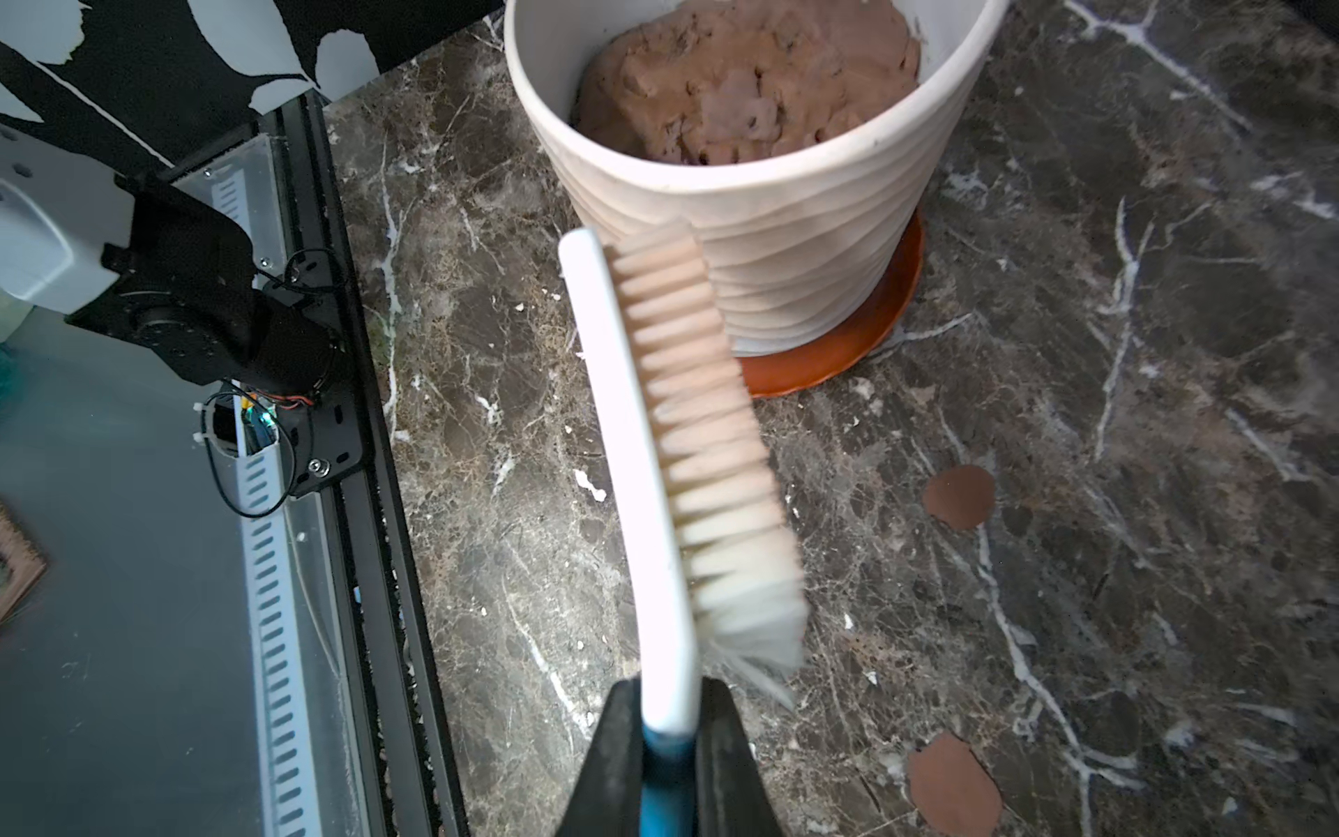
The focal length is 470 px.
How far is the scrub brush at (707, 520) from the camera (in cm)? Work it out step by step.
True span ≈ 3.0 cm
Opposite edges: (623, 533), (784, 510)
Span in pixels = √((784 - 623)² + (533 - 510)²) = 163 px
Depth = focal length × true span / span in pixels = 470 × 3.0 / 163 = 8.7 cm
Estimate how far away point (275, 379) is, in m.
0.348
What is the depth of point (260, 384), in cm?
34.8
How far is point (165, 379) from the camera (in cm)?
42.5
